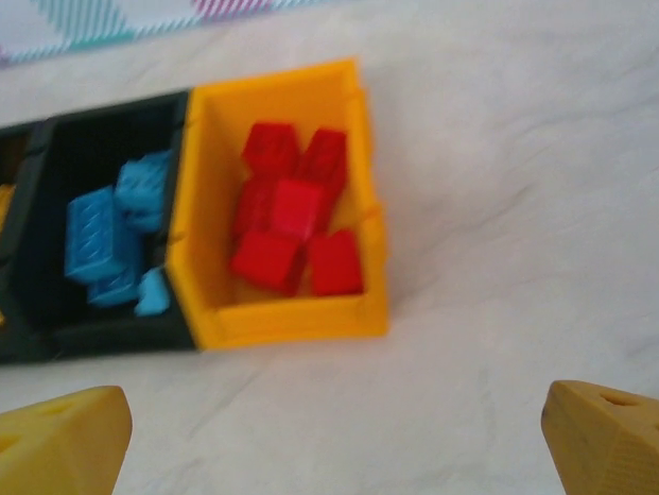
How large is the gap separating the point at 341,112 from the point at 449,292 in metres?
0.151

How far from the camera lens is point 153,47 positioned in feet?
1.498

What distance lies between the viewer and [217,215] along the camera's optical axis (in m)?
0.289

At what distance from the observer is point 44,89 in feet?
1.516

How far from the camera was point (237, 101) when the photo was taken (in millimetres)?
302

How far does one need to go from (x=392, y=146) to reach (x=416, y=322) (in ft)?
0.483

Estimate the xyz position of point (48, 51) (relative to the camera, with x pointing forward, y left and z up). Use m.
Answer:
(0.501, 0.341, 0.238)

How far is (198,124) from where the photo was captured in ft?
0.933

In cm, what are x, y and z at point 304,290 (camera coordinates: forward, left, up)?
(29.8, 1.8, -3.1)

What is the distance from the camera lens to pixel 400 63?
37.8 cm

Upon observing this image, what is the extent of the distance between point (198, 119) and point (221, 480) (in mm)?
237

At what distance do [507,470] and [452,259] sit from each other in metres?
0.132

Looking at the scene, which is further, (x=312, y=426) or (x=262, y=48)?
(x=262, y=48)

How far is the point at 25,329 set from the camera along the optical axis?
0.883ft

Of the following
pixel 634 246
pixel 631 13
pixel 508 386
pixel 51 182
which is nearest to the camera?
pixel 508 386

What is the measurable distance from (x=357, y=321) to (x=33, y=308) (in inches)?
8.45

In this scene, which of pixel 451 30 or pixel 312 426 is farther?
pixel 451 30

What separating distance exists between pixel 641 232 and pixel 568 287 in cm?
6.4

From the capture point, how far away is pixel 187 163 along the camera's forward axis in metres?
0.271

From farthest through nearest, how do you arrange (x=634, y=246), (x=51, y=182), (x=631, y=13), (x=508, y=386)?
(x=631, y=13) > (x=51, y=182) > (x=634, y=246) > (x=508, y=386)

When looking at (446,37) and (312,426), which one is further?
(446,37)

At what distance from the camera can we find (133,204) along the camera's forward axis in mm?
315

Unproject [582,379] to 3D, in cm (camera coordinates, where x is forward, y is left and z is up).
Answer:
(24.6, -15.0, -7.9)
